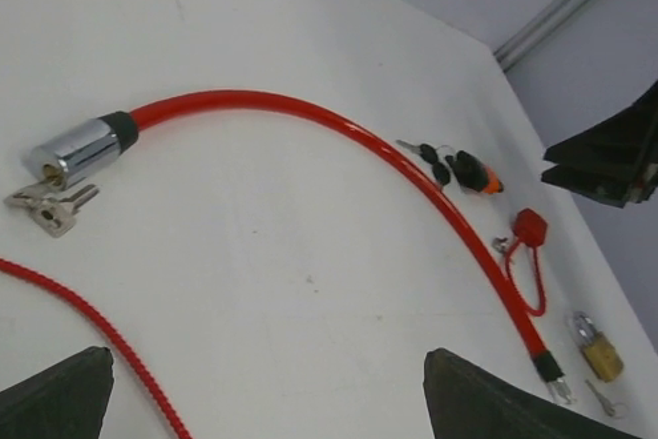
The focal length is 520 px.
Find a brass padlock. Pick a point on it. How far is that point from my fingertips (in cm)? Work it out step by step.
Where the fingertips would meet: pixel (265, 360), depth ≈ 14.9 cm
Brass padlock: pixel (604, 361), depth ≈ 50.9 cm
Ahead = object depth − fingertip depth = 50.9 − 14.9 = 36.0 cm
Right of the fingertips ≈ 32.8 cm
Down from the fingertips ≈ 4.6 cm
Total distance = √(ahead² + right² + down²) = √(36.0² + 32.8² + 4.6²) = 48.9 cm
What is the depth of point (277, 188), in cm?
36.8
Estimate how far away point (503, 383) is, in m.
0.116
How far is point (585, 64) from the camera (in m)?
0.755
